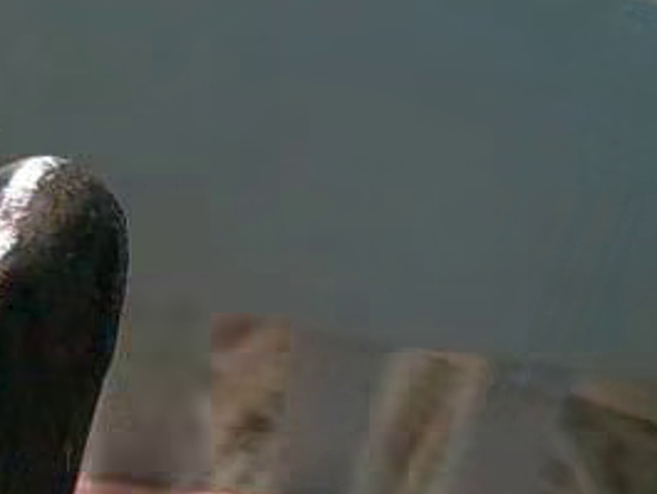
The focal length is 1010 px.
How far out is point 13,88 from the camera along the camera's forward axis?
0.394 meters

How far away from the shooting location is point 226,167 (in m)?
0.413

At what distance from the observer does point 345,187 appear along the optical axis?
0.418m

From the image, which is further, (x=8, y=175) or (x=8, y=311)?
(x=8, y=175)

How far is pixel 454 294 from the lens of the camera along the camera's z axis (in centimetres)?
45.0

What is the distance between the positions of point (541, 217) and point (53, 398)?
36.1 centimetres

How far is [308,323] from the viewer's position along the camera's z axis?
461mm

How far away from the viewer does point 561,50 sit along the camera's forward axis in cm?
38.5

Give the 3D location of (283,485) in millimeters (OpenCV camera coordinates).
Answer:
(-22, 118, 520)

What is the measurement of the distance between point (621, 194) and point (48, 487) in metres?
0.368

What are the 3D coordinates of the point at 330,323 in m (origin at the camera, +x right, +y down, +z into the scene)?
(0.001, 0.034, 0.461)

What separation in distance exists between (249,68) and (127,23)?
4.9 cm

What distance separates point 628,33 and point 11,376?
1.149 ft

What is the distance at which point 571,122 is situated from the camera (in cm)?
40.2

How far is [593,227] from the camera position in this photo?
16.90 inches

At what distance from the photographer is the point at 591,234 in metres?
0.432

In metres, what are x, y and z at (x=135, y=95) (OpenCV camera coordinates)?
(-0.076, -0.060, 0.395)

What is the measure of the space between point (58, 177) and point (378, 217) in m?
0.335

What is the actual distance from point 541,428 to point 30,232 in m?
0.449
